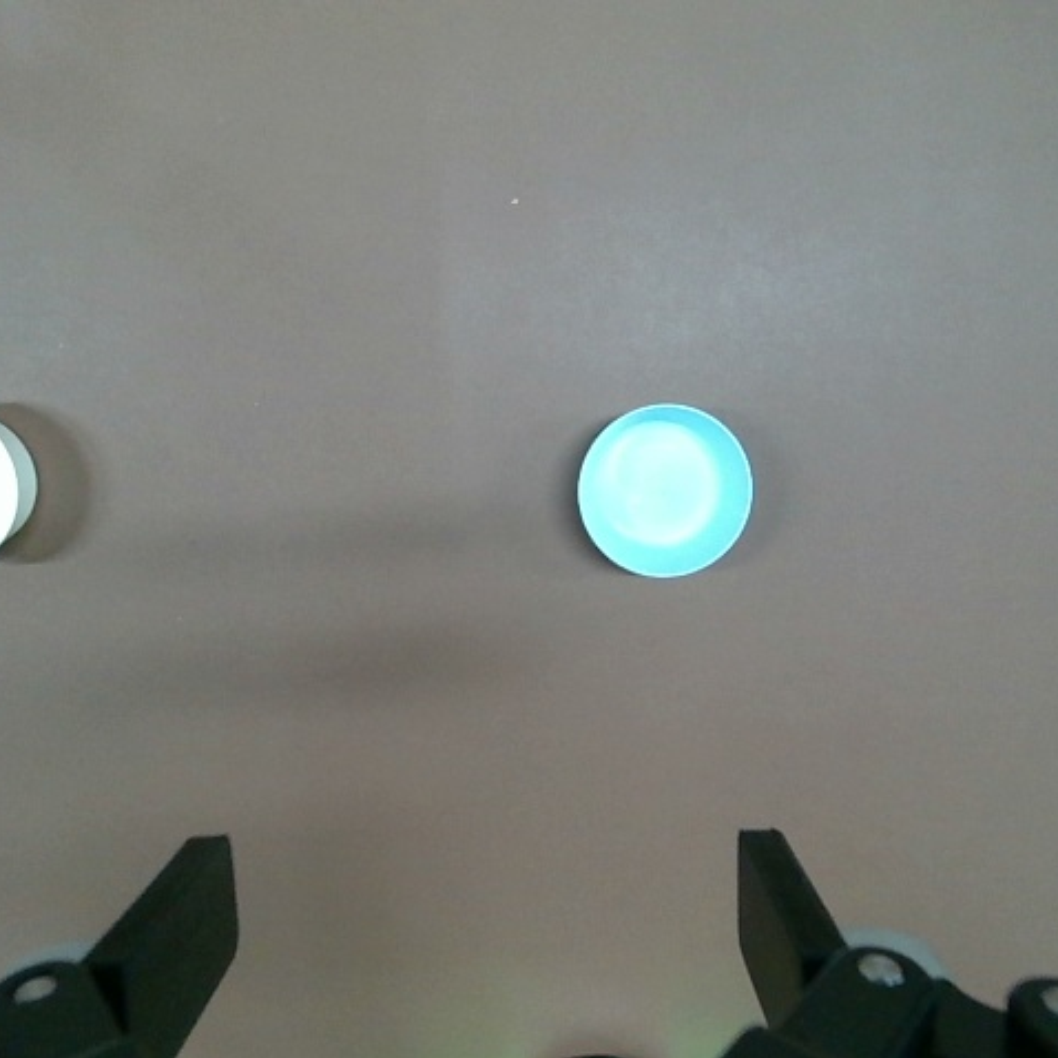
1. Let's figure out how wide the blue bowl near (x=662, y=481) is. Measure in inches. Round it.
5 in
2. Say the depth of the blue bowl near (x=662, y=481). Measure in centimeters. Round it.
63 cm
